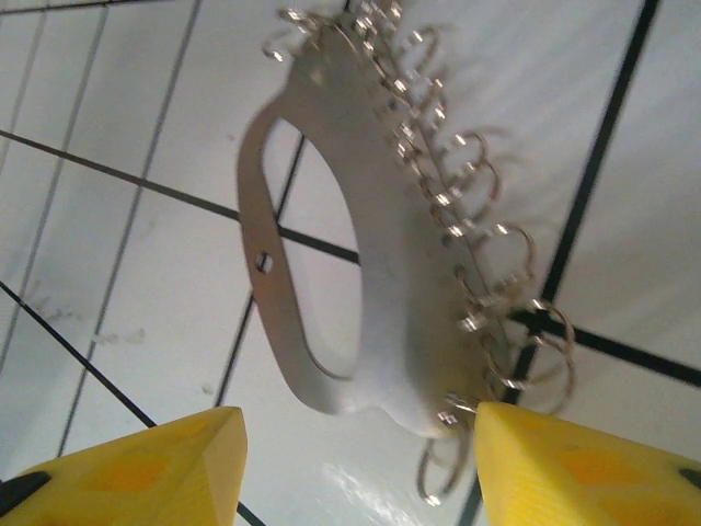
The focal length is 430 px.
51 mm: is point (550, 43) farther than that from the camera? Yes
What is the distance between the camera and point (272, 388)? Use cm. About 15.6 cm
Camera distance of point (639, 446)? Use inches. About 2.8 in
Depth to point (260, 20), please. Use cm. About 18.8 cm
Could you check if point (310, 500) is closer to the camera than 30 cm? Yes
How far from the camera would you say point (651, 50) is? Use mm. About 106 mm
